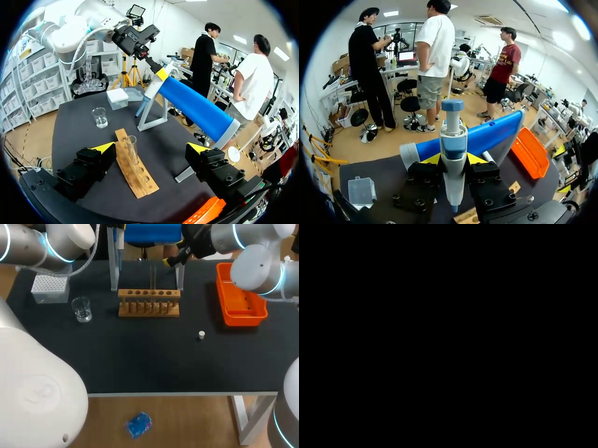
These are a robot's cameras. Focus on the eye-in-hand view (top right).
Prompt: How much extra depth does pixel (512, 44) have over the pipette at (453, 140)? No need to be exact.
Response: 0.84 m

Prompt: In this picture, how far from the camera is pixel (380, 65)? No need to be exact.
Response: 2.49 m

Prompt: Estimate how far pixel (525, 69) lies from the pipette at (453, 140) in the physical scene. No need to be exact.
Response: 5.69 m

Prompt: I'm trying to figure out if pixel (455, 117) or pixel (507, 70) is closer to the camera. Which?
Response: pixel (455, 117)

Prompt: does pixel (525, 69) sit further than 9 m away from the lens
Write 1 for yes and 0 for no.
Response: 0

Prompt: How far back from the lens is pixel (419, 35)? No need to be exact.
Response: 0.54 m

Prompt: Along the viewing direction, how far away is pixel (456, 145)? No need to be exact.
Response: 0.08 m

